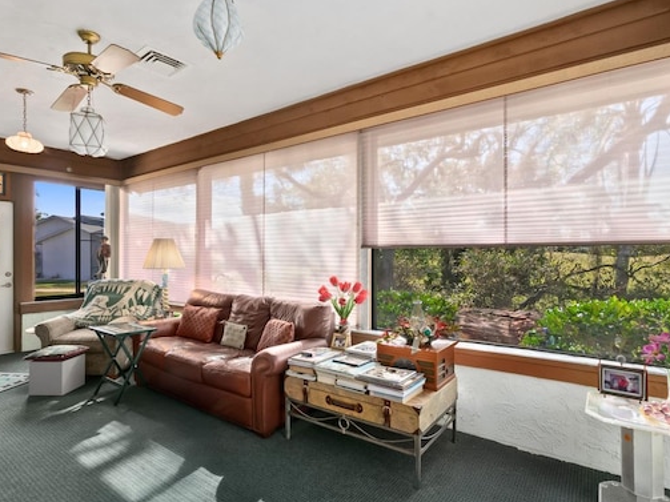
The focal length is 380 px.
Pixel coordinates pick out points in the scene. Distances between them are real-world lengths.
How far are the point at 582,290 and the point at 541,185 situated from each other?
79 centimetres

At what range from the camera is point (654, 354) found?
6.68ft

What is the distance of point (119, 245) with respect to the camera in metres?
6.23

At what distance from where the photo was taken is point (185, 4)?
2279 millimetres

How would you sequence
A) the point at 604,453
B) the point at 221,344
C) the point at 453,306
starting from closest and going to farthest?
the point at 604,453, the point at 453,306, the point at 221,344

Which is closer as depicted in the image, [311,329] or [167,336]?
[311,329]

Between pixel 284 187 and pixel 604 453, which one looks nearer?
pixel 604 453

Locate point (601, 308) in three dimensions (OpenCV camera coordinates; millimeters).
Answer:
(1810, 389, 2512)

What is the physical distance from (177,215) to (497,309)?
431cm

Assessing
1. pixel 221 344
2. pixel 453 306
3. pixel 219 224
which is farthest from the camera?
pixel 219 224

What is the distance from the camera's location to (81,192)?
20.2ft

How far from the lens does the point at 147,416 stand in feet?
10.5

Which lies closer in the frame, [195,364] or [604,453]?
[604,453]

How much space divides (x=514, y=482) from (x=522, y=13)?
2.86m

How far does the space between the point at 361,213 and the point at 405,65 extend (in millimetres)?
1266

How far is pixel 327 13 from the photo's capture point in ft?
7.70

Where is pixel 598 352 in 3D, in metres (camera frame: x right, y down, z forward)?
(1.79, 0.69, 2.50)

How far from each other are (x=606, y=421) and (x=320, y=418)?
181cm

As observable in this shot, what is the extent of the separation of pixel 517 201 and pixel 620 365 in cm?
121

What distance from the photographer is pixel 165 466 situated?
2.44 metres

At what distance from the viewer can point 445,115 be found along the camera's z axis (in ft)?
9.97

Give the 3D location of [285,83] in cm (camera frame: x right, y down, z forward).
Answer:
(-42, -145, 331)

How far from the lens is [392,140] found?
10.9 feet
